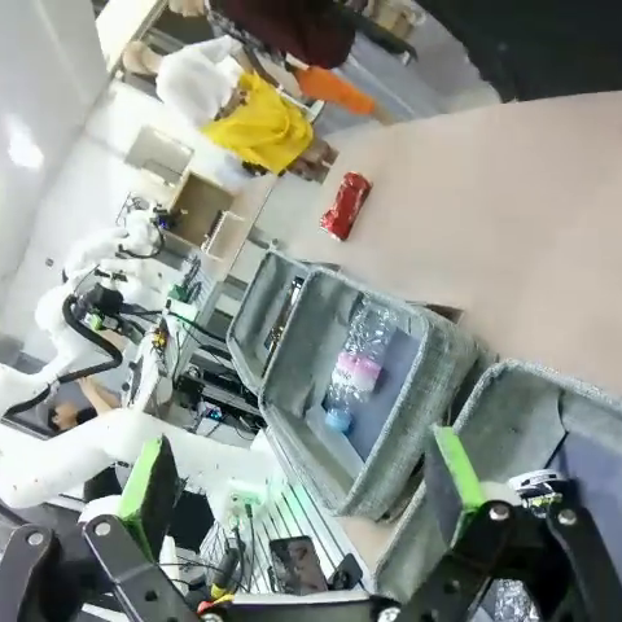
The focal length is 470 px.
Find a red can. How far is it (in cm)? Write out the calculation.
Position in the image: (345, 206)
Edge pixels: (331, 235), (361, 174)
Size in pixels = √((361 - 331)² + (235 - 174)²) = 68 px
Real size ≈ 12.8 cm
Depth = focal length × real size / size in pixels = 470 × 12.8 / 68 = 88.5 cm
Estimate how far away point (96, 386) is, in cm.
286.5
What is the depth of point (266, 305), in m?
0.99
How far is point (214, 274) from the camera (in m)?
2.43
